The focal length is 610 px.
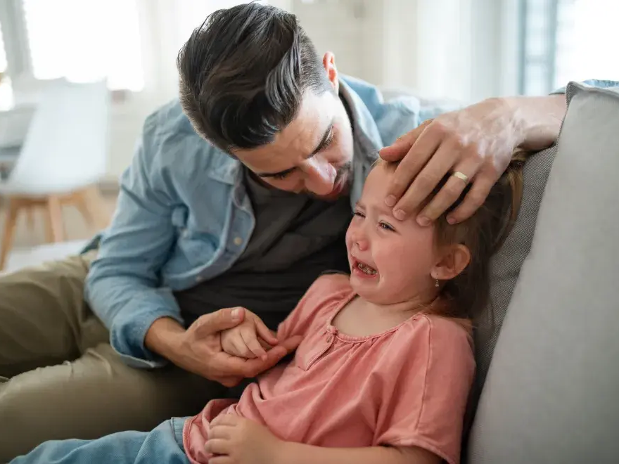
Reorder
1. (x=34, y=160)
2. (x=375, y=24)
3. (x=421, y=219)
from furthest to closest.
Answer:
(x=375, y=24), (x=34, y=160), (x=421, y=219)

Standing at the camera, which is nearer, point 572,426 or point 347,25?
point 572,426

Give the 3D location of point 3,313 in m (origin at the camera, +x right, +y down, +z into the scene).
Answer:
(-0.62, 0.17, 1.22)

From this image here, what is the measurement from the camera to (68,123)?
3035 mm

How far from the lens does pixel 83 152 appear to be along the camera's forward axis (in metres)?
3.14

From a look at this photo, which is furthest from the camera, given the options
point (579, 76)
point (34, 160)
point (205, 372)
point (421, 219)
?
point (34, 160)

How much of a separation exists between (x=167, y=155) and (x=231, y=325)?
40 centimetres

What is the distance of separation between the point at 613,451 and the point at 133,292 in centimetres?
92

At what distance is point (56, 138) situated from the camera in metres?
3.00

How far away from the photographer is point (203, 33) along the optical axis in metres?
0.93

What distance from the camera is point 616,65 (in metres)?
2.03

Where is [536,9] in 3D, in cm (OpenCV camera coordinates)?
(92, -90, 247)

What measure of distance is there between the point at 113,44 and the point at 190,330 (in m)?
3.94

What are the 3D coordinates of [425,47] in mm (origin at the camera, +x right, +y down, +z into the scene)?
(565, -896, 2961)

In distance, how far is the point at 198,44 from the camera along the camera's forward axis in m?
0.92

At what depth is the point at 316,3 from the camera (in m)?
3.81

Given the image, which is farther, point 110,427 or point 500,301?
point 110,427

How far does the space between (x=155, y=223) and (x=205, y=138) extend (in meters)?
0.33

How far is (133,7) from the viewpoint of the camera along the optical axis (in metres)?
4.39

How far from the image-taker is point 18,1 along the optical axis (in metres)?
4.36

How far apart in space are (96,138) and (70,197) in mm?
357

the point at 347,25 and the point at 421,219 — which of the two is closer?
the point at 421,219

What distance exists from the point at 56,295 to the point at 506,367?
0.97 meters
